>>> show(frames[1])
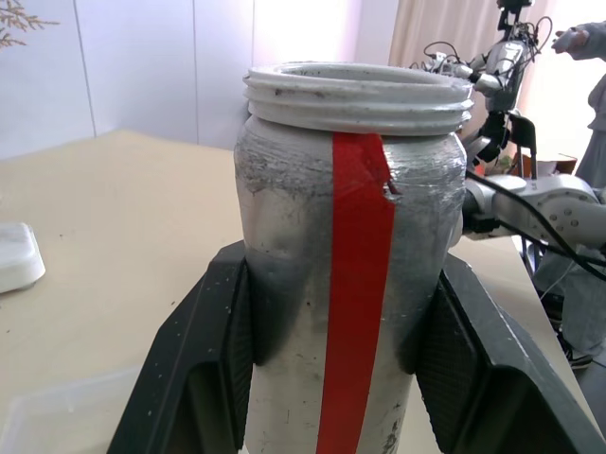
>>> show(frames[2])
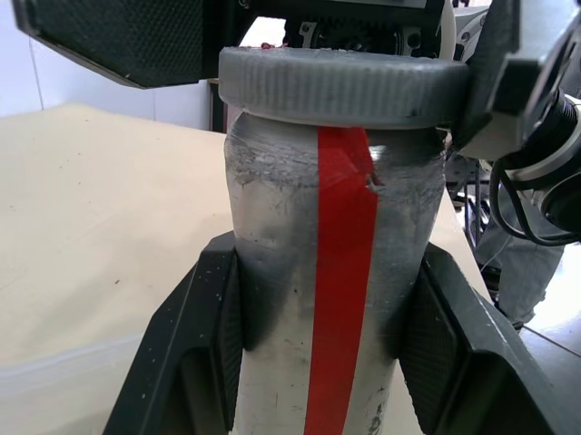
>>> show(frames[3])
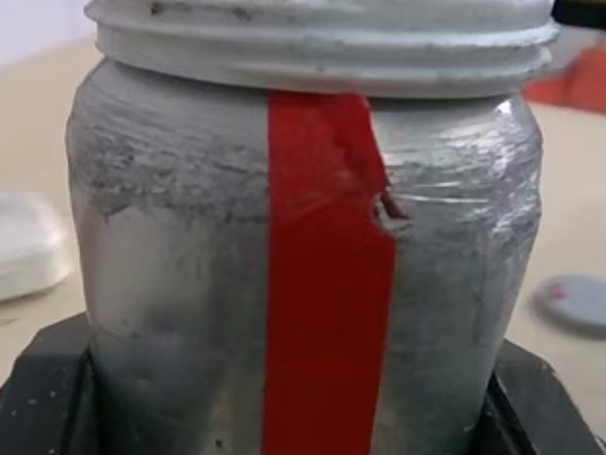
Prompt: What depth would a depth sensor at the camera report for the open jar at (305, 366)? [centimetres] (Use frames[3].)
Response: 6.3

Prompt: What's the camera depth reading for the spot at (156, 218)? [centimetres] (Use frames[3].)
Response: 6.2

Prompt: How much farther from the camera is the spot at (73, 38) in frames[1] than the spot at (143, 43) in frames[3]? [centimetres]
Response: 60.4

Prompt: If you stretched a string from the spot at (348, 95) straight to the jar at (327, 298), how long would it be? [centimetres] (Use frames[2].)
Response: 3.6

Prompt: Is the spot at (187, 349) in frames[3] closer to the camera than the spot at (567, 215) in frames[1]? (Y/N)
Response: Y.

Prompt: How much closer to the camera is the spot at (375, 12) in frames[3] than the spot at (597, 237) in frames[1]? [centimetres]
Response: 26.6

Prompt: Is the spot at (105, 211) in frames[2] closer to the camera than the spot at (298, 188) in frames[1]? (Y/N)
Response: N.

